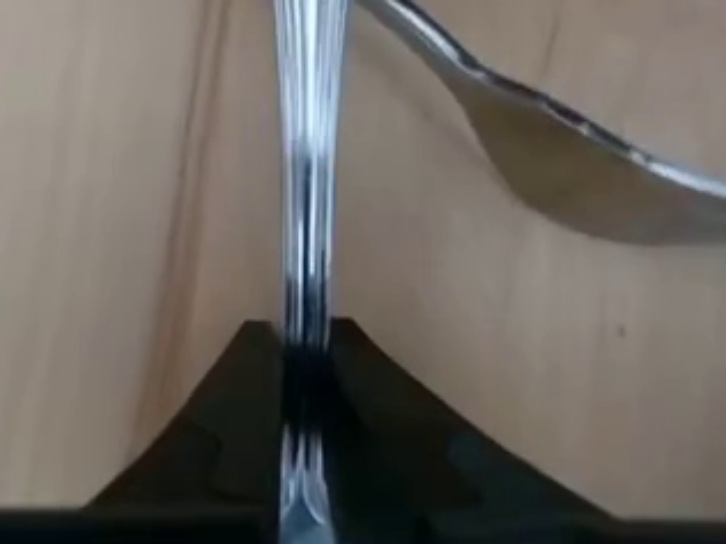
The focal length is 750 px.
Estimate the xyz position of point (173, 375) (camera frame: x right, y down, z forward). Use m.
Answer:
(-0.023, 0.013, 0.089)

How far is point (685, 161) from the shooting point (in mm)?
94

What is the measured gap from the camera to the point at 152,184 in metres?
0.087

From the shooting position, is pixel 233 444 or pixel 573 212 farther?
pixel 573 212

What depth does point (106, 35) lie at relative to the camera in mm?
85

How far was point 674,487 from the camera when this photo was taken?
97 millimetres

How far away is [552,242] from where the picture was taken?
0.093 m

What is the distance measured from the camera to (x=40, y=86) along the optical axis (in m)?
0.085

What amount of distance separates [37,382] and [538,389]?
61 mm

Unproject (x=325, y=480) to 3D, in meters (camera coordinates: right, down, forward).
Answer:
(-0.005, 0.025, 0.093)

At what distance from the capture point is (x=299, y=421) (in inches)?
3.71

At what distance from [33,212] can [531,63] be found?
0.062m

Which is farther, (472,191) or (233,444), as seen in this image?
(472,191)

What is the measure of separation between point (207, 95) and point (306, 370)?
35 mm

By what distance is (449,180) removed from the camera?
9.1cm

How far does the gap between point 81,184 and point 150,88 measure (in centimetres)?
1.4

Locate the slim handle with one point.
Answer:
(295, 301)
